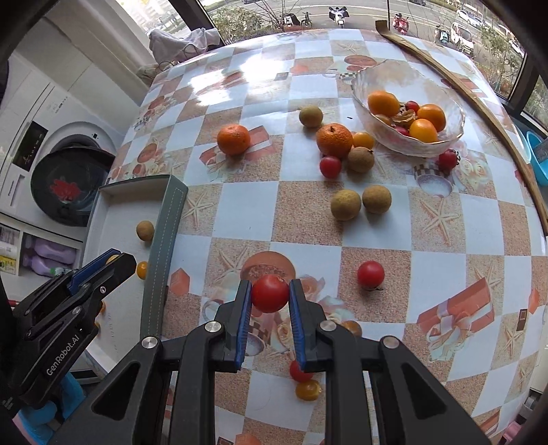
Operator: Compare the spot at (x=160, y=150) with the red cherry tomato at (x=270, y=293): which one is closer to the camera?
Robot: the red cherry tomato at (x=270, y=293)
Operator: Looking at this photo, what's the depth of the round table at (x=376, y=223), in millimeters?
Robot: 171 millimeters
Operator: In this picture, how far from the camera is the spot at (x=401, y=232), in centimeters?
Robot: 16.2 centimeters
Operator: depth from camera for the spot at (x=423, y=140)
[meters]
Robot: 0.146 meters
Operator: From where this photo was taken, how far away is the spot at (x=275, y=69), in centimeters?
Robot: 26.7 centimeters
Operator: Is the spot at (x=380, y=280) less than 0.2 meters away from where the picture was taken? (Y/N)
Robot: Y
